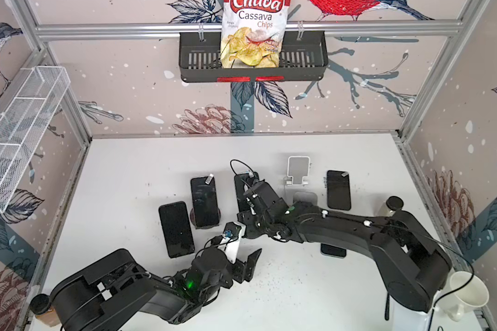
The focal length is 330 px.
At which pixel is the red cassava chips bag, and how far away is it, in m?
(255, 5), 0.845 m
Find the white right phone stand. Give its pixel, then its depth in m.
(297, 171), 1.021 m
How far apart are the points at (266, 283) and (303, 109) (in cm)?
63.3
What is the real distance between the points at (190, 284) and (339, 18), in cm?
82.2
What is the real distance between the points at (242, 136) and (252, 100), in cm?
15.7
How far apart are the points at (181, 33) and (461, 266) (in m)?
1.04
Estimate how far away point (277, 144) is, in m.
1.23
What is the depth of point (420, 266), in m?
0.51
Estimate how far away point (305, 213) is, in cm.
67.4
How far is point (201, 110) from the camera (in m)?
1.21
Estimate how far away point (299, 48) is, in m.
0.96
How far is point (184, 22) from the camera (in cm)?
96.6
